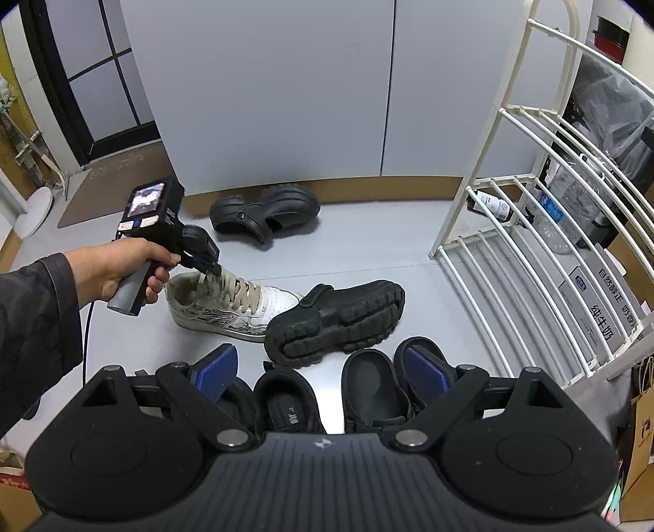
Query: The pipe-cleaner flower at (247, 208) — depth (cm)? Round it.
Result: There isn't a pipe-cleaner flower in this view.
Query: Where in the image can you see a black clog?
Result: (335, 319)
